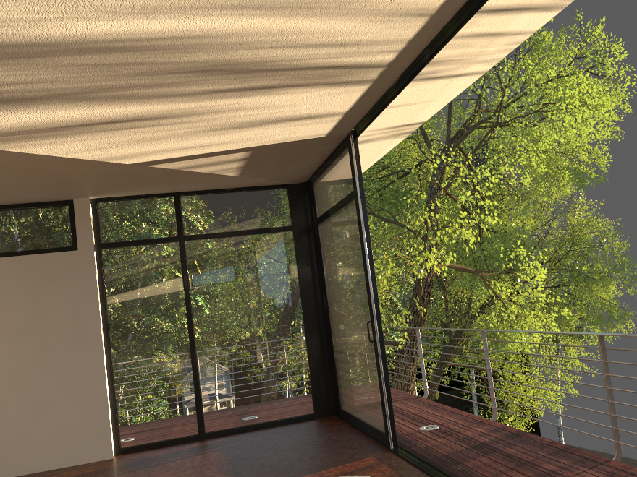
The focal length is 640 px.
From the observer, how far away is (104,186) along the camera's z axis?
17.9 ft

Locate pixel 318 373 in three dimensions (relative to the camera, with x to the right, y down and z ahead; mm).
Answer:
(6, 1411, 6708)

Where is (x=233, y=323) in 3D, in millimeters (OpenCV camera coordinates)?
(-860, 866, 6607)

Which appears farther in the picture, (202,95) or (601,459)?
(601,459)

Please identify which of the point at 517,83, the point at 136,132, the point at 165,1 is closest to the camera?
the point at 165,1

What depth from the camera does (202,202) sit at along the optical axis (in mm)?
6695

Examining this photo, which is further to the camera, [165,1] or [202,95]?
[202,95]

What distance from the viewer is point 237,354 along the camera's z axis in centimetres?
658

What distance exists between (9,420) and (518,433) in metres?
4.47

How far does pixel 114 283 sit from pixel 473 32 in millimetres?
4411

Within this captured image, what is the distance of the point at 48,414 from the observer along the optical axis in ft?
19.9

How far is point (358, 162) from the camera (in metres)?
5.16

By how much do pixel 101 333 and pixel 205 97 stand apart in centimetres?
364

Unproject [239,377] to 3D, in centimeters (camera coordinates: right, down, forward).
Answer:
(-80, 141, 655)

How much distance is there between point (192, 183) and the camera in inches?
234

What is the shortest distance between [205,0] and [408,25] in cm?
113

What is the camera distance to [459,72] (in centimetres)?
419

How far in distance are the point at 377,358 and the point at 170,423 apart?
2.52m

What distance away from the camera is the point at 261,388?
6.58 metres

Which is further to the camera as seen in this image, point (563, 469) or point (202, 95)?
point (563, 469)

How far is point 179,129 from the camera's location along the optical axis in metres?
3.78

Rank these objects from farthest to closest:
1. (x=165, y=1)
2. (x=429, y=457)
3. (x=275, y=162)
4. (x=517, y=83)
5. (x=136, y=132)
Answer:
(x=517, y=83)
(x=275, y=162)
(x=429, y=457)
(x=136, y=132)
(x=165, y=1)

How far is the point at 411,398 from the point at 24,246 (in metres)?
4.21
